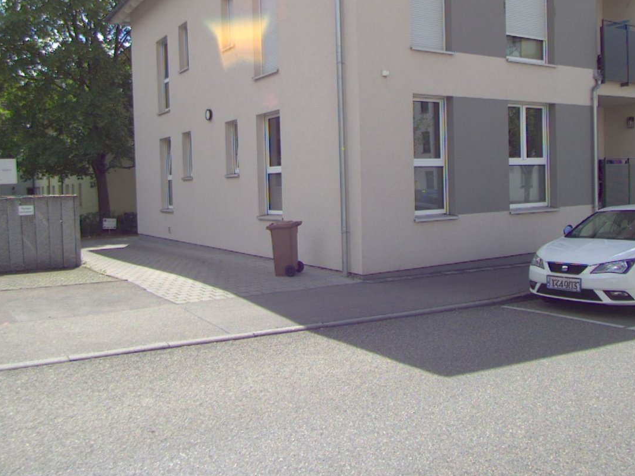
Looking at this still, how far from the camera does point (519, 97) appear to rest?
12.2m

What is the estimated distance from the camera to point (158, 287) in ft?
28.3

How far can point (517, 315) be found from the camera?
25.0 ft

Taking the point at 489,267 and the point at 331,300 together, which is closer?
the point at 331,300

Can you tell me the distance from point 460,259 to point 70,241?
26.8ft

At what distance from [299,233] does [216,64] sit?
512cm

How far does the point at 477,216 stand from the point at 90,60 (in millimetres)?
17210

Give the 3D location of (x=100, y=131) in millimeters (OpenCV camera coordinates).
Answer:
(-8367, -3943, 21738)

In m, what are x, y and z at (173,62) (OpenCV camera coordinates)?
(-4.12, -4.81, 16.08)

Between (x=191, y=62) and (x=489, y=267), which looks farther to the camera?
(x=191, y=62)

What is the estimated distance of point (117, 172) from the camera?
1168 inches

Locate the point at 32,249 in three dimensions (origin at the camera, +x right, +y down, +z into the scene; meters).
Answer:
(-6.04, 0.23, 11.98)

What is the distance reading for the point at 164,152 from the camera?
17.8 metres

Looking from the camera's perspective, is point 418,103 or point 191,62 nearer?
point 418,103

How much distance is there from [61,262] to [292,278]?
18.1 ft

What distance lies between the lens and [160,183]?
58.7 feet

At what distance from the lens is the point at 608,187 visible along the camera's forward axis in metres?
13.7

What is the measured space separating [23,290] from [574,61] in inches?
463

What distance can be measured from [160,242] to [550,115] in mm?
10246

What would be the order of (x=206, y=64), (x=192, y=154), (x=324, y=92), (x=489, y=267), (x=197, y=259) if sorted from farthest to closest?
(x=192, y=154), (x=206, y=64), (x=197, y=259), (x=489, y=267), (x=324, y=92)

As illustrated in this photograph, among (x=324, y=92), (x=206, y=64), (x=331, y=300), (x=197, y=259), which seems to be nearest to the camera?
(x=331, y=300)

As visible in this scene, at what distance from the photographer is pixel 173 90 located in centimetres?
1620

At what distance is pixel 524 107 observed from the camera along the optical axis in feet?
47.3
